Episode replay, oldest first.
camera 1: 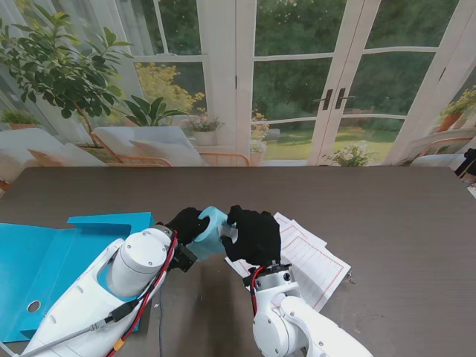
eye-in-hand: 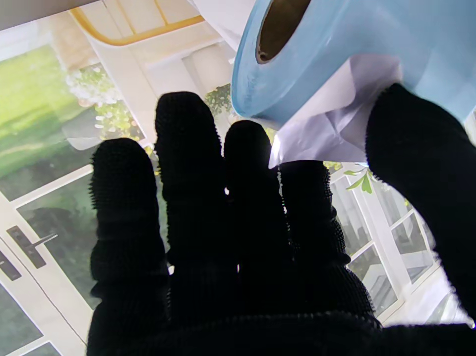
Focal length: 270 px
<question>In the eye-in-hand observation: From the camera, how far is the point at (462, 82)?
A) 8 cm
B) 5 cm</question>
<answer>A</answer>
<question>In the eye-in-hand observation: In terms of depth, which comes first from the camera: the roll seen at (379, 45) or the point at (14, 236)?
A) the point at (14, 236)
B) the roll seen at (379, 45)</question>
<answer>B</answer>
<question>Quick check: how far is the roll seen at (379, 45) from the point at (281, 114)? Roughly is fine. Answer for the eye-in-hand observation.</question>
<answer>4 cm.</answer>
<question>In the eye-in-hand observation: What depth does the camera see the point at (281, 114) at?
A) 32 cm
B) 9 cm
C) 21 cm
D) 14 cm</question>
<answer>B</answer>
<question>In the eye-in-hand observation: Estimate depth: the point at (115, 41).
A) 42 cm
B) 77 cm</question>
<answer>A</answer>
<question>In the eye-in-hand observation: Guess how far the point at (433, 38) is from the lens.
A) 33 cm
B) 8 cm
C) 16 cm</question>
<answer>B</answer>
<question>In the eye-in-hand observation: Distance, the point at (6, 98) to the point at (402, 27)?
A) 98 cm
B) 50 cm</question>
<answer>B</answer>
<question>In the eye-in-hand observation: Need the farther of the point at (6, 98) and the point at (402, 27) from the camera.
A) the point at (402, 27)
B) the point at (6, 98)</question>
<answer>B</answer>
